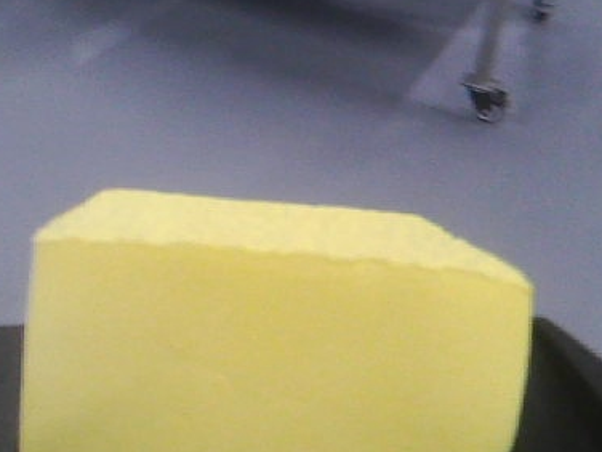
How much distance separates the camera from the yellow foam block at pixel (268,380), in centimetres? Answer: 8.6 centimetres, roughly.
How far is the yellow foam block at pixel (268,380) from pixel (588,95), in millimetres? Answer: Straight line: 2186 millimetres.
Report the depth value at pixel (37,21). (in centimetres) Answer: Looks like 230.3 centimetres.
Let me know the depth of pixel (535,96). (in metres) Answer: Its depth is about 2.093 metres.
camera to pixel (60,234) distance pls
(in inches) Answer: I'd estimate 3.2 inches.
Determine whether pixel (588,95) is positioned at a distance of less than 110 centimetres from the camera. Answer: No.
